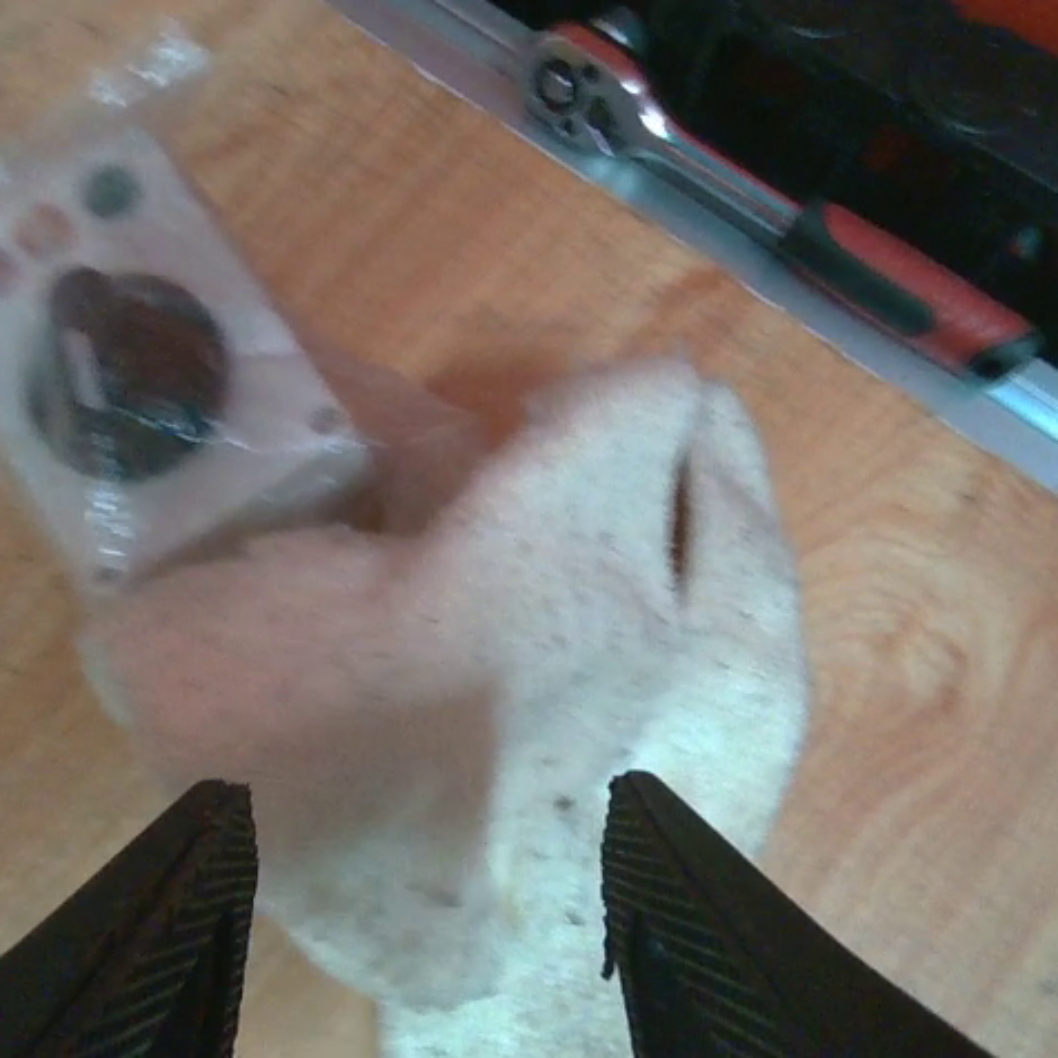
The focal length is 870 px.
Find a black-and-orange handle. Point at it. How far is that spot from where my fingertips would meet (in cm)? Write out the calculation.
Where the fingertips would meet: pixel (432, 817), depth: about 9.6 cm
Black-and-orange handle: pixel (854, 258), depth: about 21.6 cm
Ahead = object depth - fingertip depth = 21.6 - 9.6 = 12.0 cm
Right of the fingertips: about 10.8 cm
Down from the fingertips: about -9.9 cm
Distance = sqrt(ahead^2 + right^2 + down^2) = sqrt(12.0^2 + 10.8^2 + (-9.9)^2) = 18.9 cm
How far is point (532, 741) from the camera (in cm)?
13.6
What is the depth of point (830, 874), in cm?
17.3
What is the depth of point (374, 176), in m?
0.221
